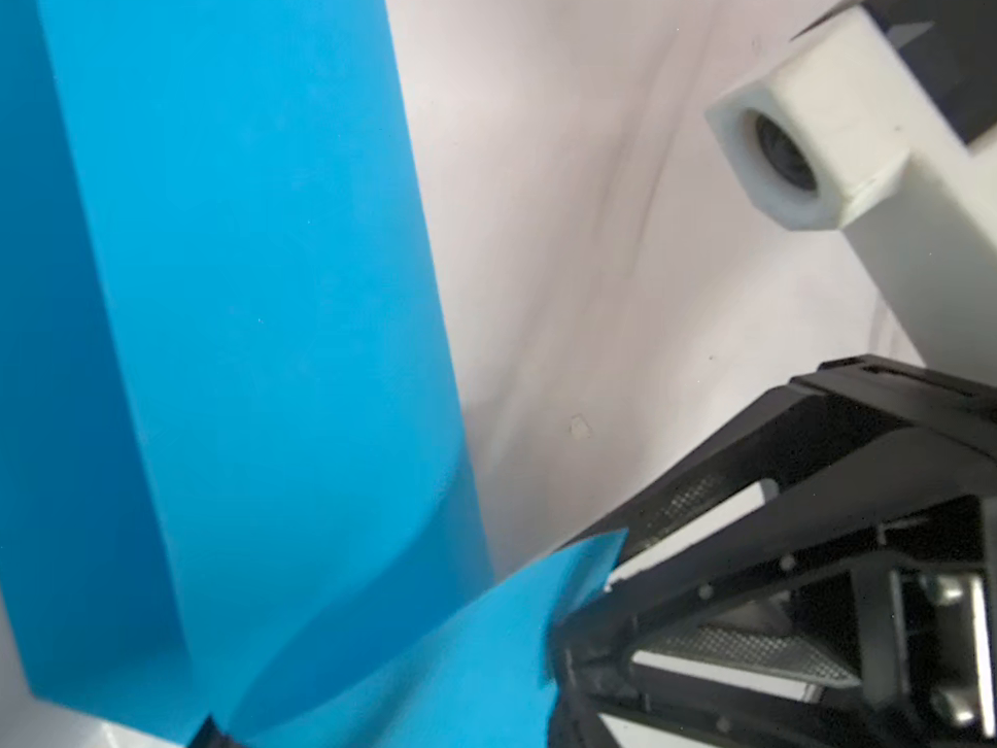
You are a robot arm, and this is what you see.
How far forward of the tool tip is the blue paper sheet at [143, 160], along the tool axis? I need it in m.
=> 0.026
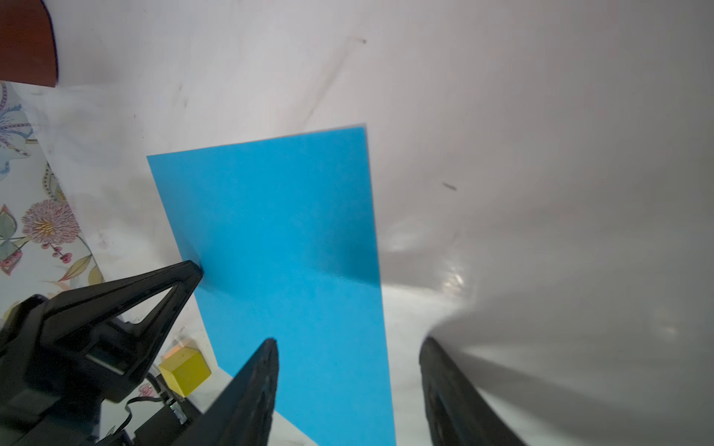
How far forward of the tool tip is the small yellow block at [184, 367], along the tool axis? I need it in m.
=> 0.106
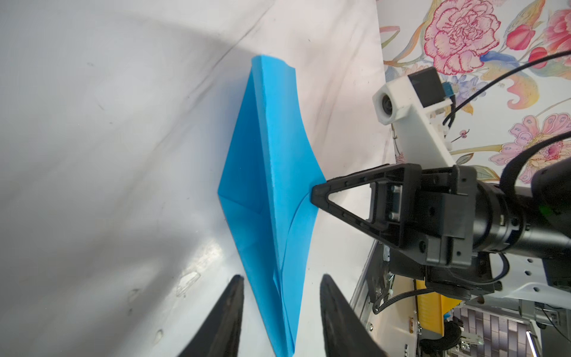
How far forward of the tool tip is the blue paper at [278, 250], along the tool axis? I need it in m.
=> 0.045
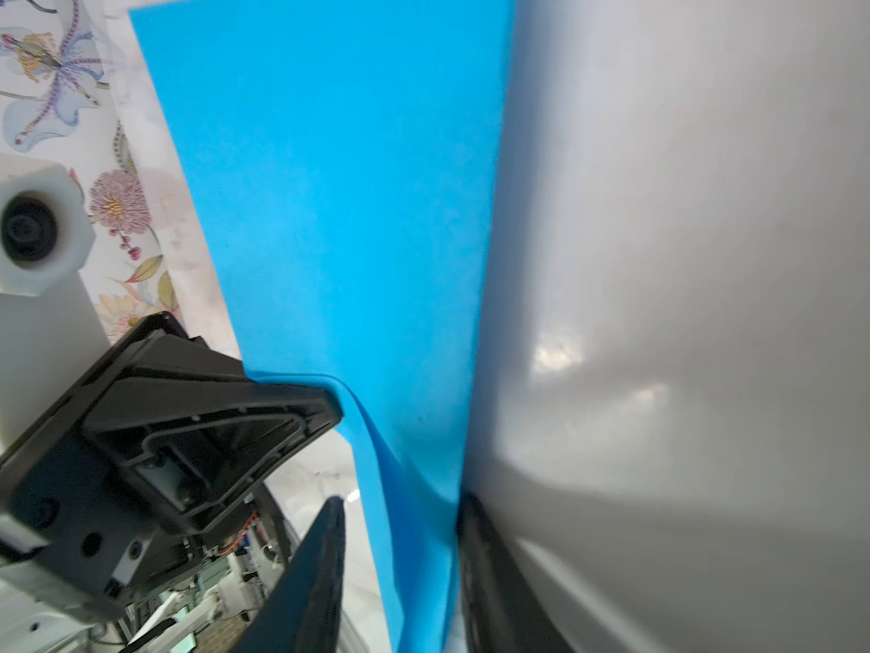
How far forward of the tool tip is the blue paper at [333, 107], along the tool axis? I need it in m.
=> 0.013
